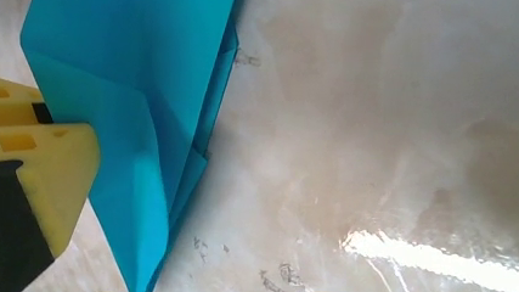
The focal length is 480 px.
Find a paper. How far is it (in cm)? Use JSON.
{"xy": [130, 41], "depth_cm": 16.9}
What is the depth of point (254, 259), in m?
0.165
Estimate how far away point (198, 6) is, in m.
0.155
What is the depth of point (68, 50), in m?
0.156
